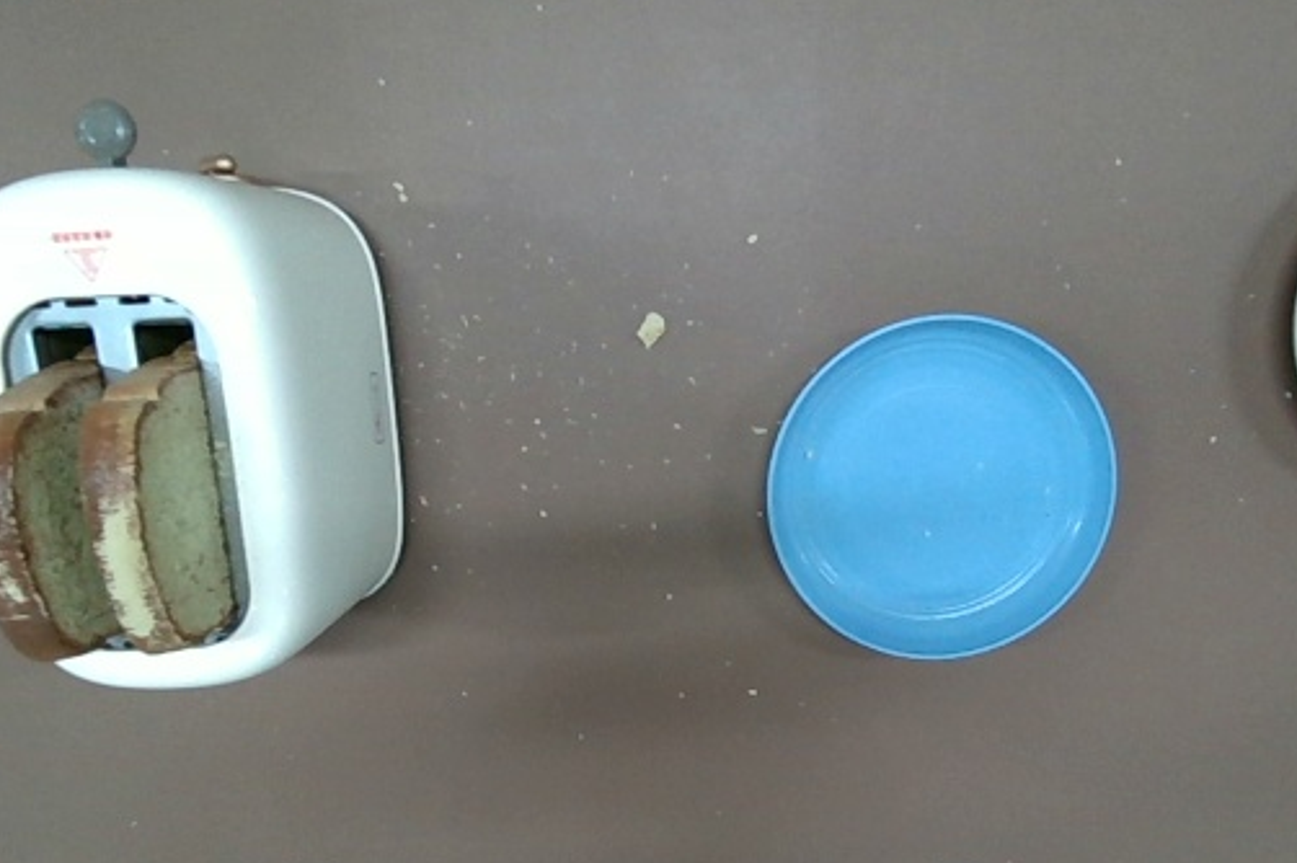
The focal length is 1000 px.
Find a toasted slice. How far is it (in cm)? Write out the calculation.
Location: (145, 437)
Edge pixels: (133, 373), (175, 647)
Size in the image = √((175 - 133)² + (647 - 373)²) = 277 px
Actual size ≈ 10.4 cm
Distance = focal length × actual size / size in the image = 1000 × 10.4 / 277 = 37.5 cm
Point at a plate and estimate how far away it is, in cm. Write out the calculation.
Location: (944, 456)
Edge pixels: (768, 487), (1114, 487)
Size in the image = 1114 - 768 = 346 px
Actual size ≈ 19.8 cm
Distance = focal length × actual size / size in the image = 1000 × 19.8 / 346 = 57.2 cm
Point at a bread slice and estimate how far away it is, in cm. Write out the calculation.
Location: (27, 538)
Edge pixels: (25, 382), (42, 660)
Size in the image = √((42 - 25)² + (660 - 382)²) = 279 px
Actual size ≈ 10.6 cm
Distance = focal length × actual size / size in the image = 1000 × 10.6 / 279 = 38.0 cm
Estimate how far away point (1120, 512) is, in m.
0.592
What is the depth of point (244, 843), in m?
0.632
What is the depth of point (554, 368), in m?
0.569
